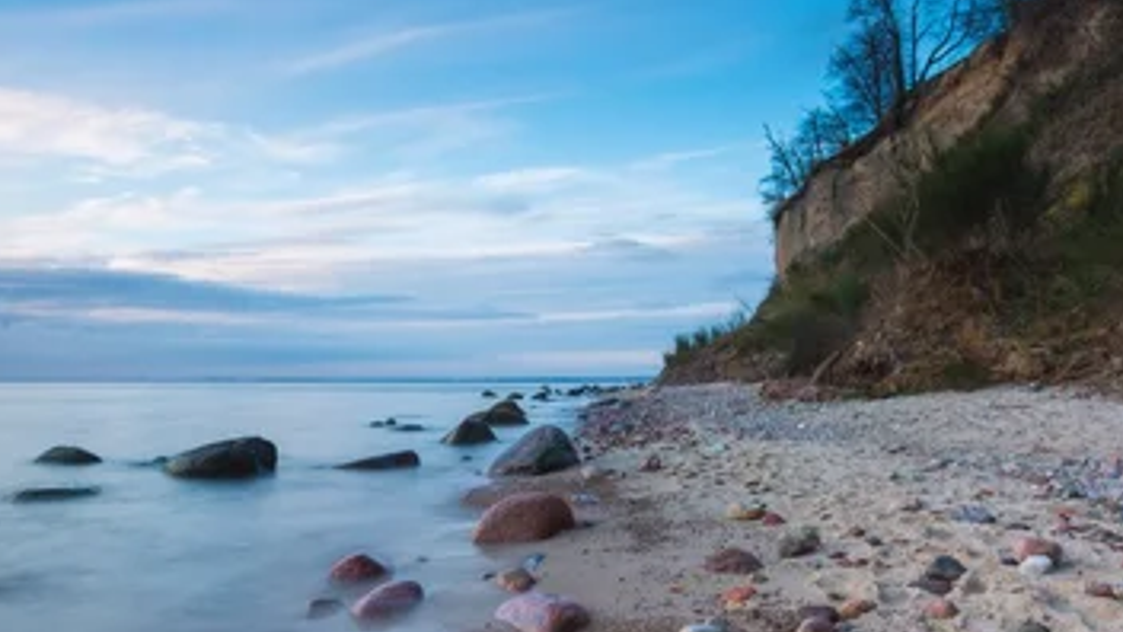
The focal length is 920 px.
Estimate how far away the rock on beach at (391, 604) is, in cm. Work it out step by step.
Opposite edges: (350, 613), (423, 589)
Physical span ≈ 39.4 cm
Span in the image = √((423 − 350)² + (613 − 589)²) = 77 px
Distance = focal length × physical span ÷ span in the image = 920 × 39.4 ÷ 77 = 470.8 cm
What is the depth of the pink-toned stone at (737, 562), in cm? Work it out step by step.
Opposite edges: (705, 562), (761, 562)
Physical span ≈ 26.5 cm
Span in the image = 761 − 705 = 56 px
Distance = focal length × physical span ÷ span in the image = 920 × 26.5 ÷ 56 = 435.4 cm
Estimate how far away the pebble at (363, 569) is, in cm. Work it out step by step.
Opposite edges: (329, 577), (389, 570)
Physical span ≈ 37.3 cm
Span in the image = √((389 − 329)² + (577 − 570)²) = 60 px
Distance = focal length × physical span ÷ span in the image = 920 × 37.3 ÷ 60 = 571.9 cm
